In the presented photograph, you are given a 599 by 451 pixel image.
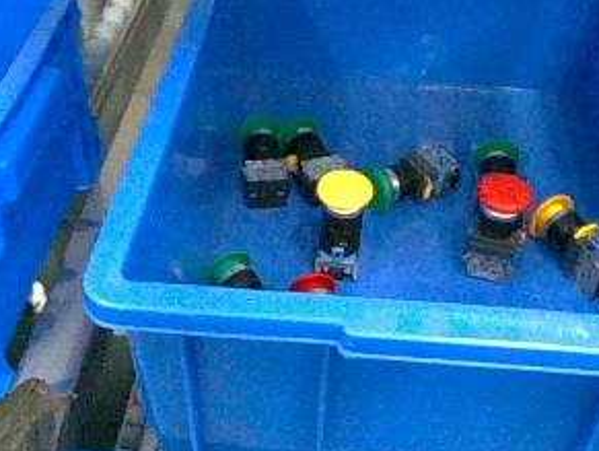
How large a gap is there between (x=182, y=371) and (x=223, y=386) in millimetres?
25

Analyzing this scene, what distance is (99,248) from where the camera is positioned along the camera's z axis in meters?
0.381

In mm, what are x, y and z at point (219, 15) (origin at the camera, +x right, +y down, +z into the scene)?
(-57, -149, 584)

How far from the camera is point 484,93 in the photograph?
0.794 meters

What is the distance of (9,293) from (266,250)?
0.195 metres

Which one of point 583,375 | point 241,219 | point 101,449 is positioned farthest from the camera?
point 241,219

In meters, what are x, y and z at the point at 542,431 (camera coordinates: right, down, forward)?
(0.122, 0.104, 0.409)

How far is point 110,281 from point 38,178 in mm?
202

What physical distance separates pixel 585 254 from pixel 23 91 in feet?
1.301

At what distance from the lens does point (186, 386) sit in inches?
15.62

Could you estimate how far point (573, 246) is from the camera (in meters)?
0.601

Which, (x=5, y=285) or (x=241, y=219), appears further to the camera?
(x=241, y=219)

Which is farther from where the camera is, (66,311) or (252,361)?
(66,311)

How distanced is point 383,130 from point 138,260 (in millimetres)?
389

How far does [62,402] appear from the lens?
1.581 feet

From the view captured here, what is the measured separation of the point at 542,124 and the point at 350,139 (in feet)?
0.592

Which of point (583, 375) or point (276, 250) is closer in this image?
point (583, 375)

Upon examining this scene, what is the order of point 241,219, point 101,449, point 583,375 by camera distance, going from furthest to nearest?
point 241,219, point 101,449, point 583,375

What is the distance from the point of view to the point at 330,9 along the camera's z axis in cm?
76.5

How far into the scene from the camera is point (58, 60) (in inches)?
22.14

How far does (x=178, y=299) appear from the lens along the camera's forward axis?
0.352 meters

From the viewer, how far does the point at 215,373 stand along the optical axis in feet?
1.309

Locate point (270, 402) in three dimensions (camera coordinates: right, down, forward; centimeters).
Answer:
(-1.4, 8.9, 41.2)
